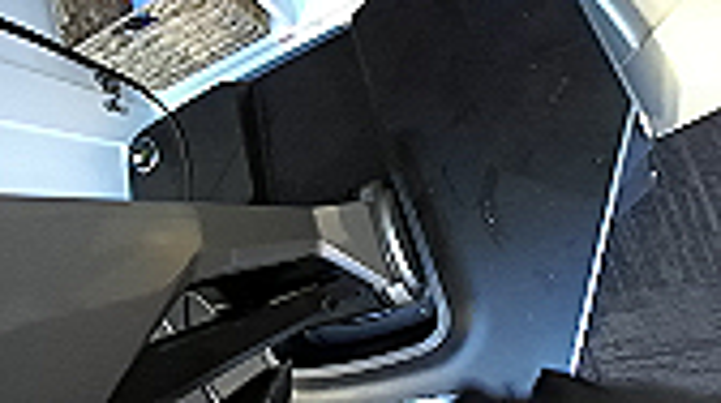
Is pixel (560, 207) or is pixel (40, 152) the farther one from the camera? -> pixel (40, 152)
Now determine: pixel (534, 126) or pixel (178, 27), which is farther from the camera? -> pixel (178, 27)
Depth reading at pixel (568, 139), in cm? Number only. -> 36.0
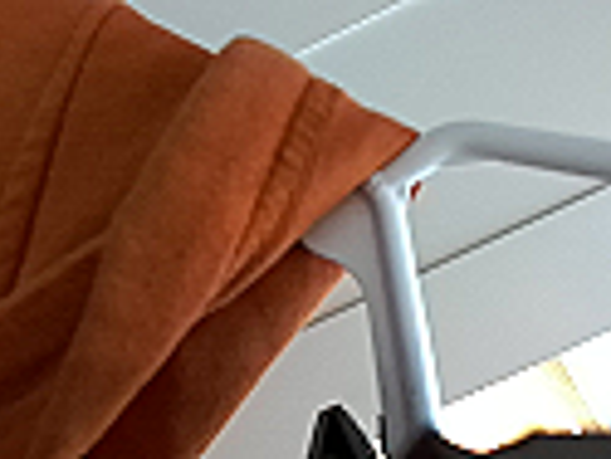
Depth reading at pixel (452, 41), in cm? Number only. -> 33.3
